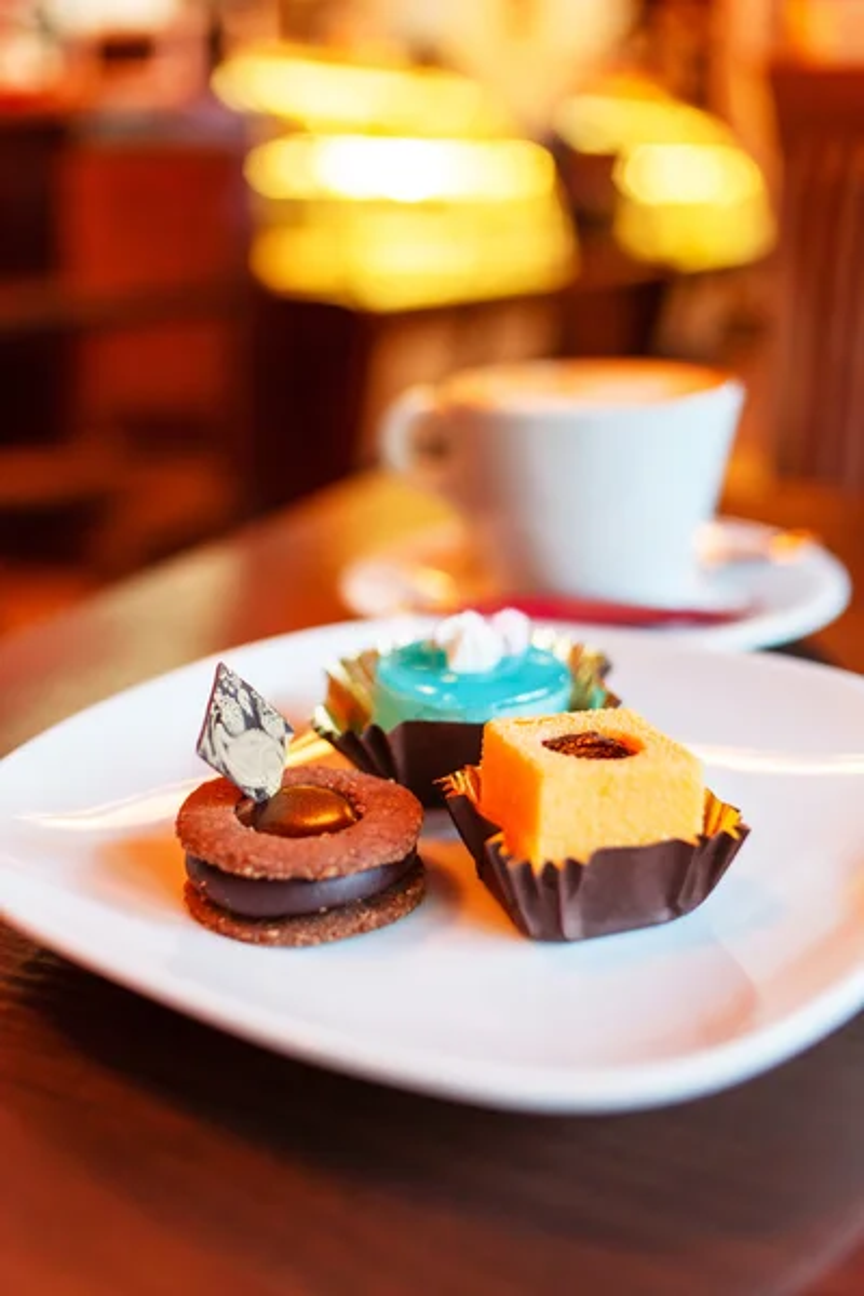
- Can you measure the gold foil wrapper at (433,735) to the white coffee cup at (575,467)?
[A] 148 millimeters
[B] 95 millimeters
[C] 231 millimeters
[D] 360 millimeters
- [A]
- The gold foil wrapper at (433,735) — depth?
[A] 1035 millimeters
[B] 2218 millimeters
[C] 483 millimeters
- [C]
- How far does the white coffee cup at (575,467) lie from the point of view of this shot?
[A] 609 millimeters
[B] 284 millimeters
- [A]
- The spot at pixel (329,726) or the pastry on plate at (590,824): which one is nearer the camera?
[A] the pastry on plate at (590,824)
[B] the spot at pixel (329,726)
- [A]
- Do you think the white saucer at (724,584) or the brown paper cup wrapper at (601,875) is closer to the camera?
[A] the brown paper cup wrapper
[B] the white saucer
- [A]
